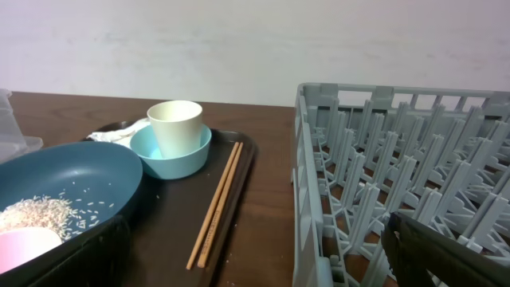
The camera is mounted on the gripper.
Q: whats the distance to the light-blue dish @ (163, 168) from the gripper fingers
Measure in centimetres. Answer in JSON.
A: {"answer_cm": 28.4}
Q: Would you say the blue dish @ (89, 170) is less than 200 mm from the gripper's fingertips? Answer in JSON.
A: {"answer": false}
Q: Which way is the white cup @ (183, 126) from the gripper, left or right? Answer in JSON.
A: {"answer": "left"}
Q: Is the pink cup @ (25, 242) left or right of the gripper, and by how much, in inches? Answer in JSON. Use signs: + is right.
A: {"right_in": -6.9}
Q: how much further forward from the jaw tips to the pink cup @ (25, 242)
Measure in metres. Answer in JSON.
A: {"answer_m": 0.074}
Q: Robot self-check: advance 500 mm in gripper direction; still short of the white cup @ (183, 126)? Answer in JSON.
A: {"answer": false}
